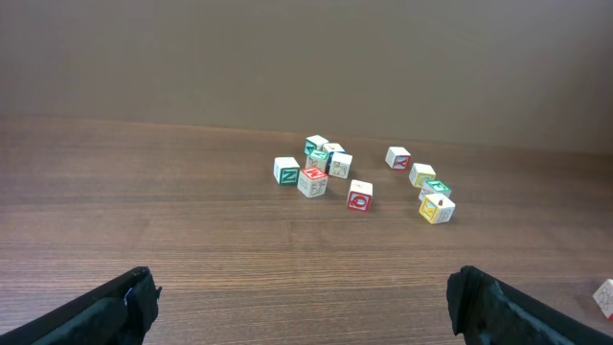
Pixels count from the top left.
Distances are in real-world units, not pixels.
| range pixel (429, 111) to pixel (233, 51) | 0.410 metres |
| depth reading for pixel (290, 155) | 0.535 metres |
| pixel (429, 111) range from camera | 0.652 metres |
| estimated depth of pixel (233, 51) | 0.531 metres |
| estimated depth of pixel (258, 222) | 0.376 metres |
